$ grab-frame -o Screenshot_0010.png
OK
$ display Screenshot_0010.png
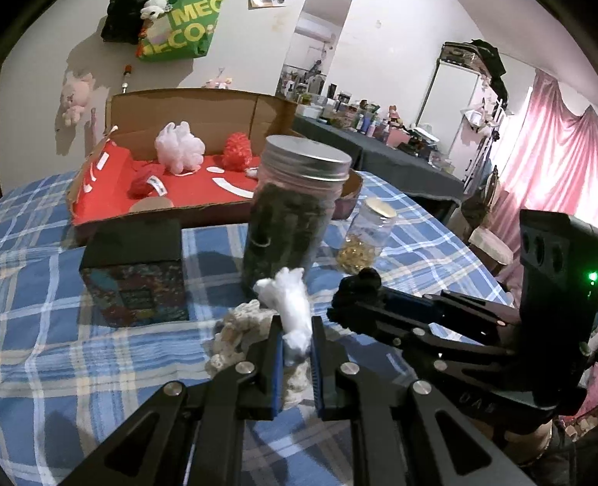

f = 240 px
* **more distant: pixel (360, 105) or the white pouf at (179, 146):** pixel (360, 105)
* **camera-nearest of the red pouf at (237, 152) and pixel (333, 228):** pixel (333, 228)
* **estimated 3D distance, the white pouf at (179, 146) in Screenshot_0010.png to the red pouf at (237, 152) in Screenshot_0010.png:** 104 millimeters
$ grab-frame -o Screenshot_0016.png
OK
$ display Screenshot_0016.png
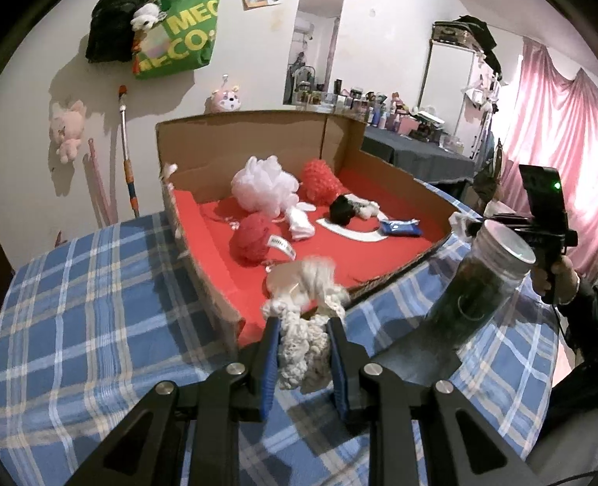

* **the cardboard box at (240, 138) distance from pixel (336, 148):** 201 millimeters
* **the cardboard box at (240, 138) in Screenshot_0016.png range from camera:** 324 millimeters
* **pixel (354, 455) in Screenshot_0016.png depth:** 112 millimeters
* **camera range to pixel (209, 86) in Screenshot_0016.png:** 892 millimeters
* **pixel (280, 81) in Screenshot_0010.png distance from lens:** 1157 millimeters
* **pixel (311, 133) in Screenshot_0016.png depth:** 392 millimeters
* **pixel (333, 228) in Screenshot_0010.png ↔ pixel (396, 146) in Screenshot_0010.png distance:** 1417 millimeters
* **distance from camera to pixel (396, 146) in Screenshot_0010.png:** 1422 millimeters
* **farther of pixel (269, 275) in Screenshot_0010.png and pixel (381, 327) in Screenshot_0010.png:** pixel (269, 275) in Screenshot_0010.png
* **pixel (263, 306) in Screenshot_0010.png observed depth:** 164 millimeters
